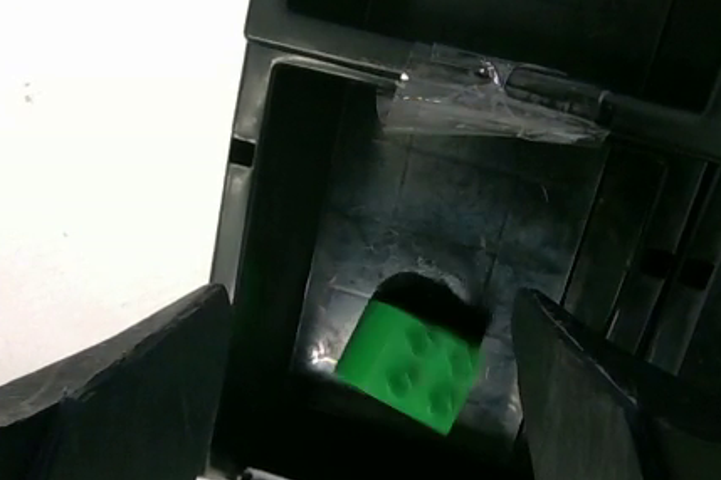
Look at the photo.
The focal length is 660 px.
### Estimate how far from the lens the green lego near column 412, row 360 is.
A: 24.1 cm B: 37.9 cm
A

### For alignment with the green lego near column 412, row 360, is a rightward move of the end effector required?
A: Yes B: No
A

